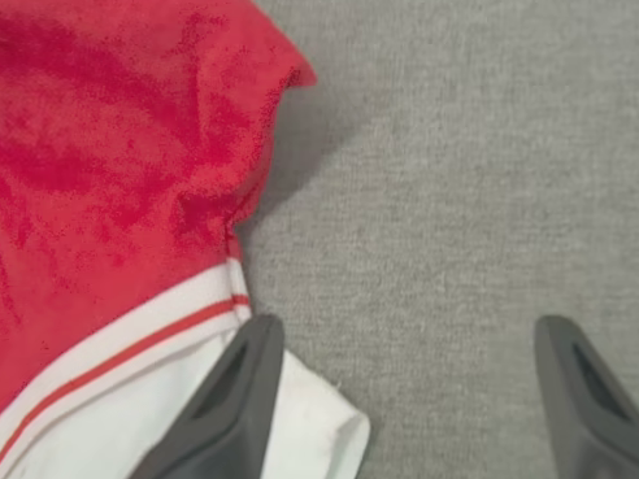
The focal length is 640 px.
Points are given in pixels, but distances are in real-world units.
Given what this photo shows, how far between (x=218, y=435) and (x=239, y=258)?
0.110 m

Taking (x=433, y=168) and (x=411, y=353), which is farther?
(x=433, y=168)

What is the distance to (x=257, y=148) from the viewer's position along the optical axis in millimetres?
182

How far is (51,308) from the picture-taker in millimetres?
195

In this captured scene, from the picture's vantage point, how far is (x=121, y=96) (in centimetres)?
19.1

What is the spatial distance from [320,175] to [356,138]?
0.056 feet

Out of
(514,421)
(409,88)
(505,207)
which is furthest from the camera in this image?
(409,88)

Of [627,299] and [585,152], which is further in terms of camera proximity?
[585,152]

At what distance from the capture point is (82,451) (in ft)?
0.563

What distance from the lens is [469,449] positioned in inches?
6.00

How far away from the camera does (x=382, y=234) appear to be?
185 millimetres

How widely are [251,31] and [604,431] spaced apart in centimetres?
14.0

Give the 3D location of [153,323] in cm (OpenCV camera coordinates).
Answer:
(-4.5, 2.3, 17.8)

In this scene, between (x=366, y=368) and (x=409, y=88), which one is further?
(x=409, y=88)

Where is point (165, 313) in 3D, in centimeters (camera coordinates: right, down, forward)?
(-4.2, 2.0, 17.9)

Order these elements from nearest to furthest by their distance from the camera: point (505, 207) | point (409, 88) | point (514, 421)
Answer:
1. point (514, 421)
2. point (505, 207)
3. point (409, 88)

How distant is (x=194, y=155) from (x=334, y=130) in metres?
0.045

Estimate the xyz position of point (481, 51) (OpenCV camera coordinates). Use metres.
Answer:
(0.053, -0.061, 0.207)

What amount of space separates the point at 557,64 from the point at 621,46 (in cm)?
2.1

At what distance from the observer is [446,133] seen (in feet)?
0.640

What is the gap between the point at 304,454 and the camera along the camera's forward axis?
0.514ft

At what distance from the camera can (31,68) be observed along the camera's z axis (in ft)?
0.624

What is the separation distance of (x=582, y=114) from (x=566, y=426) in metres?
0.129
